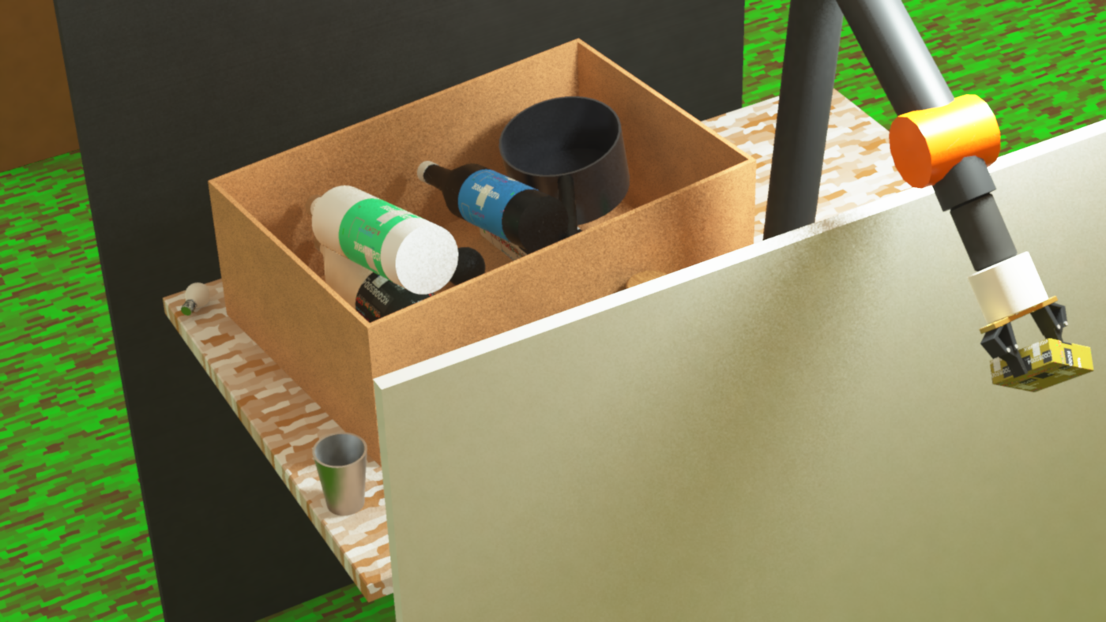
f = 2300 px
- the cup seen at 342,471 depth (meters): 2.76
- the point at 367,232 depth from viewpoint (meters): 2.89
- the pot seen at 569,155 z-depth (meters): 3.26
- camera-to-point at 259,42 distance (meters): 3.34
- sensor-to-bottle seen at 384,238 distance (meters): 2.85
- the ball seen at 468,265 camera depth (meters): 3.14
